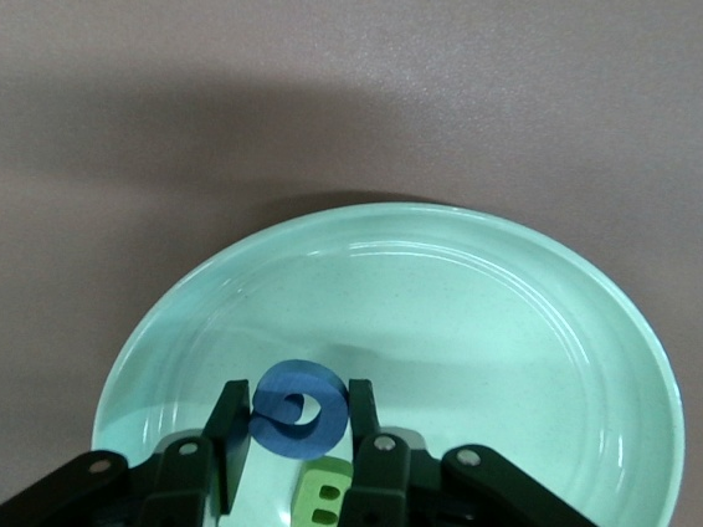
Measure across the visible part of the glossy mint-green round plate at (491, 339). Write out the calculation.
Real size ≈ 16.6 cm
Edge pixels: (146, 316), (676, 386)
Size in the image = sqrt((676 - 146)^2 + (386 - 316)^2) = 535 px
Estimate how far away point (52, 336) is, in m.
0.173
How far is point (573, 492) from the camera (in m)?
0.181
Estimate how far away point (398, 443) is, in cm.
11.6
